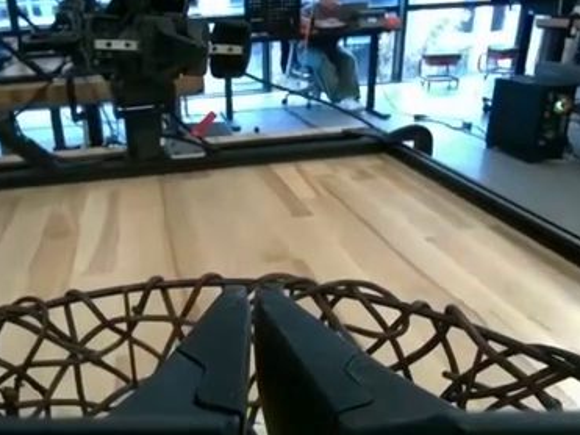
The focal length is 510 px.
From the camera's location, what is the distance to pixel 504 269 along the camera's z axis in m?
0.493

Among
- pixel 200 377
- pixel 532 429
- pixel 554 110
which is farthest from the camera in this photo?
pixel 554 110

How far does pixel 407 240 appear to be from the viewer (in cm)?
54.4

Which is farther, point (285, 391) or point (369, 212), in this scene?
point (369, 212)

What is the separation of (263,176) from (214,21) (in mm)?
218

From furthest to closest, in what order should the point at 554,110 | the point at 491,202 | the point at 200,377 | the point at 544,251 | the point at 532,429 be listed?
the point at 554,110 > the point at 491,202 > the point at 544,251 > the point at 200,377 > the point at 532,429

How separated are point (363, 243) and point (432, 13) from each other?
4.625m

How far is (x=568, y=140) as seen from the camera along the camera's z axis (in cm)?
405.5

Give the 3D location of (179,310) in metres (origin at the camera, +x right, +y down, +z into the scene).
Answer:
(-0.090, 0.076, 0.402)

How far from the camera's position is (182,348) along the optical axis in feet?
0.242

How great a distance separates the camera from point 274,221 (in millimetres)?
575

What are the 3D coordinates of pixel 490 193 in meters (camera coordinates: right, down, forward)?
(0.233, -0.028, 0.641)

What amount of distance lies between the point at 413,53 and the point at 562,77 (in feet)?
4.193

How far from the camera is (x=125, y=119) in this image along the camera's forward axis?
2.271 ft

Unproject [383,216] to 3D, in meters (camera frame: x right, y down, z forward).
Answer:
(0.104, 0.000, 0.599)

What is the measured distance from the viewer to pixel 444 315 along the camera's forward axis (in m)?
0.222

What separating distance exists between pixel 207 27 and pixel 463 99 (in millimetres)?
4676

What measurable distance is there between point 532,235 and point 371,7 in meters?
4.387

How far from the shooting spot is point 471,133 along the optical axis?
432.0 cm

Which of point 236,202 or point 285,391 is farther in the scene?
point 236,202

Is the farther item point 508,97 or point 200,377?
point 508,97

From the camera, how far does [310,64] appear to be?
4.519 m

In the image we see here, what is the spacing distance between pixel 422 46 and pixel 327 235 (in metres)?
4.620
